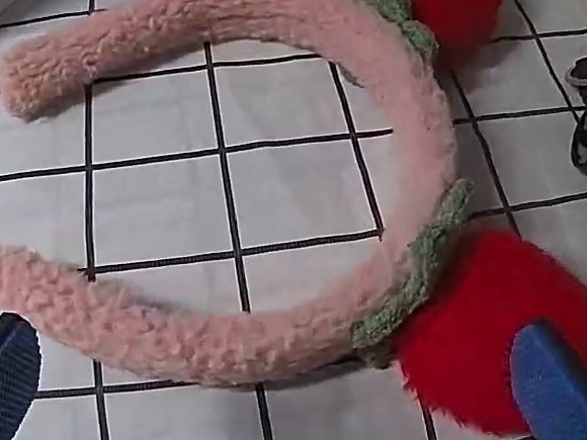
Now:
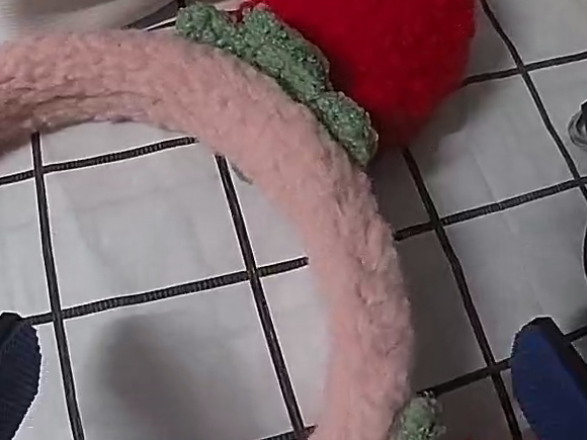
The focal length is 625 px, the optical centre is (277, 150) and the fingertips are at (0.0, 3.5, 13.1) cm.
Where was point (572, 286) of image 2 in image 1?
[564, 170]
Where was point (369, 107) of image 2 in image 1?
[436, 32]
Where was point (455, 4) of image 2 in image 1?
out of view
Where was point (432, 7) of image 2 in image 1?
out of view
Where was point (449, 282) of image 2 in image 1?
[481, 155]
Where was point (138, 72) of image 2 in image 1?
[291, 0]
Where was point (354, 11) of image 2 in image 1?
out of view
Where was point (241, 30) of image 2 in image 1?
out of view
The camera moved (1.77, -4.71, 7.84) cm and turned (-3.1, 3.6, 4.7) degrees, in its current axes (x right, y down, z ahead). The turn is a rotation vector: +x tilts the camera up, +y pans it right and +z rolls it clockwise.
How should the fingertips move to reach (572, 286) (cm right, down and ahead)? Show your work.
In image 1: (564, 170)
Lens distortion: too large to triangulate
Estimated depth ≈ 14.4 cm
Right of the camera ≈ 7.5 cm
Down from the camera ≈ 3.5 cm
From the fingertips = (right, down, depth) − fingertips = (7.5, 3.5, 14.4) − (0.0, 3.5, 13.1) = (7.5, 0.0, 1.3) cm
Is that point where the fingertips would close? no
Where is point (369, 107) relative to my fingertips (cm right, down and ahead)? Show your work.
In image 1: (436, 32)
Lens distortion: small
Without the rotation = (436, 32) rotated by (3.1, -3.6, -4.7) degrees = (385, -13)
Shift in y = -13 − 107 = -120 px
Pixels from centre = -13 − 150 = -163 px
Depth = (focal length × move down − pixels from centre × move ahead) ÷ shift = (625 × (-4.71) − (-163) × 7.84) ÷ (-120) = (-2943.75 − (-1277.92)) ÷ (-120) = -1665.83 ÷ (-120) = 13.9 cm
Right of the camera = (x − centre x) × depth ÷ focal length = (369 − 277) × 13.9 ÷ 625 = 2.0 cm
Down from the camera = (y − centre y) × depth ÷ focal length = (107 − 150) × 13.9 ÷ 625 = -1.0 cm
From the fingertips = (right, down, depth) − fingertips = (2.0, -1.0, 13.9) − (0.0, 3.5, 13.1) = (2.0, -4.5, 0.8) cm
Is that point where the fingertips would close? no
